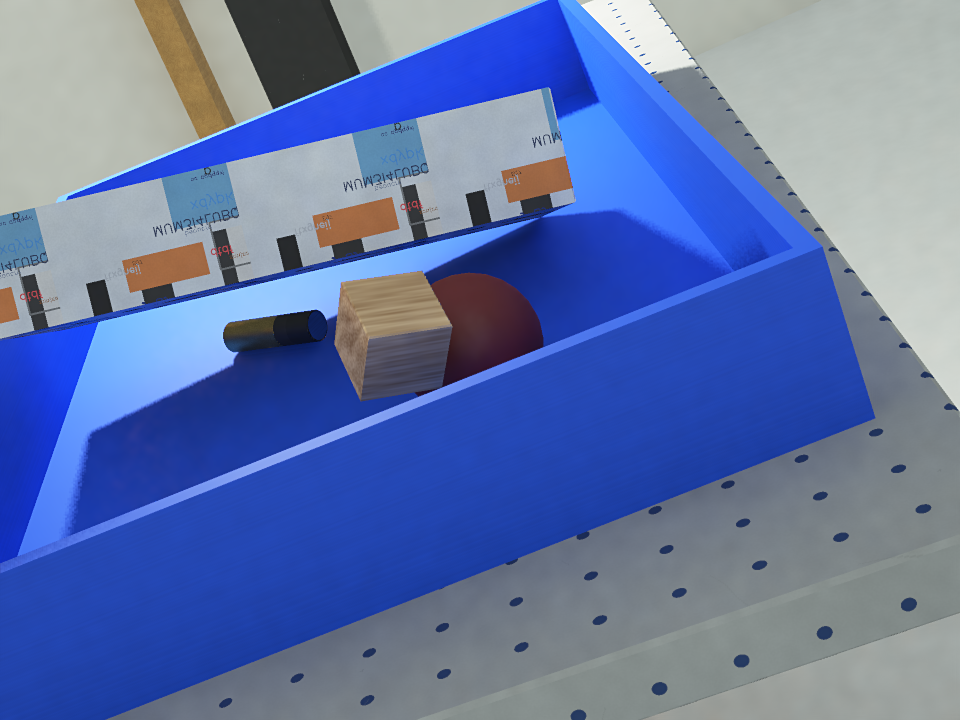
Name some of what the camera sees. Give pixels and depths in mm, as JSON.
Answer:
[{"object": "battery", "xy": [275, 331], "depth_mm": 883}]

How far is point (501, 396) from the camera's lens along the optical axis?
0.572 meters

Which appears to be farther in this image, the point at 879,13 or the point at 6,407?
the point at 879,13

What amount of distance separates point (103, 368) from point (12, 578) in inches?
16.32

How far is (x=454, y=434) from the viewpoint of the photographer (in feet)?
1.889

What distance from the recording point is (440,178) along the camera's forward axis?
28.54 inches

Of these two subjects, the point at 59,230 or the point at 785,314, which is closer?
the point at 785,314

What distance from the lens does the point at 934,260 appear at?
2477 mm

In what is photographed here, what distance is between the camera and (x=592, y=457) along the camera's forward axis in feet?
1.921

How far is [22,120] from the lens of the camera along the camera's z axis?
3.705m

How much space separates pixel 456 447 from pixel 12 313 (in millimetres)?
259

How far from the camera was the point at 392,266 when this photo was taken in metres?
0.948

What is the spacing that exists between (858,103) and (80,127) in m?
1.831

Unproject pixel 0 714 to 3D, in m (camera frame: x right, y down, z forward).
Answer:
(-0.186, 0.138, 0.601)

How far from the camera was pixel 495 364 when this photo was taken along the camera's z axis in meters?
0.675

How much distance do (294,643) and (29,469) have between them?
293 millimetres

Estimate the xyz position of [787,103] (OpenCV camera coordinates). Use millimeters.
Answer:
(680, -567, 3415)

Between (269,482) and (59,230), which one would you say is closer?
(269,482)
